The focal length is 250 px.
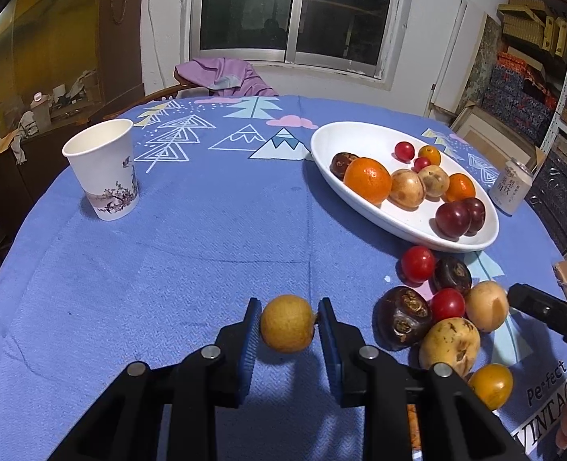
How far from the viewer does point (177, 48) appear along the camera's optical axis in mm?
944

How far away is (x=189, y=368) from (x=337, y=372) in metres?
0.049

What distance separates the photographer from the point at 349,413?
0.113m

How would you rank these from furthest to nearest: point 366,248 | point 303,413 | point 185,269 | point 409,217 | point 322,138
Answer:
point 322,138, point 409,217, point 366,248, point 185,269, point 303,413

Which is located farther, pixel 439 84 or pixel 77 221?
pixel 439 84

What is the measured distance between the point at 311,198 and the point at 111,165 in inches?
7.70

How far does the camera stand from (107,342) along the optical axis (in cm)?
12.4

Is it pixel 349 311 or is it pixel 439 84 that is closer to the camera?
pixel 349 311

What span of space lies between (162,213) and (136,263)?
0.062m

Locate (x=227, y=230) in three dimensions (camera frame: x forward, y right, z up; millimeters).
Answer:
(210, -48, 0)

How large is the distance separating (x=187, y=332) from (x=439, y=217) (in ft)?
0.808

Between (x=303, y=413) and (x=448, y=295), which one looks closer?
(x=303, y=413)

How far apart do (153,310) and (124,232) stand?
9.1 cm

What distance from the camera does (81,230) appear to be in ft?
0.618

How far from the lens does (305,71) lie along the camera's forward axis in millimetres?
1138

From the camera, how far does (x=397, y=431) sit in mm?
41

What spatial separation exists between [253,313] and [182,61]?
1.431 m

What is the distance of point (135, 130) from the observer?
1.174 feet

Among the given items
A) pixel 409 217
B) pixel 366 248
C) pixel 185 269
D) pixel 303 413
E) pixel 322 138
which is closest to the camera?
pixel 303 413

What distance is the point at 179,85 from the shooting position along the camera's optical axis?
34.85 inches

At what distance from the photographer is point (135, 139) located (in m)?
0.331

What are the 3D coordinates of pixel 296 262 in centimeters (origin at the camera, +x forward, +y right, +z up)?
(19.2, 1.0, -2.5)

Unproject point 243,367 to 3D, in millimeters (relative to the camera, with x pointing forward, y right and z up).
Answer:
(75, -14, -47)
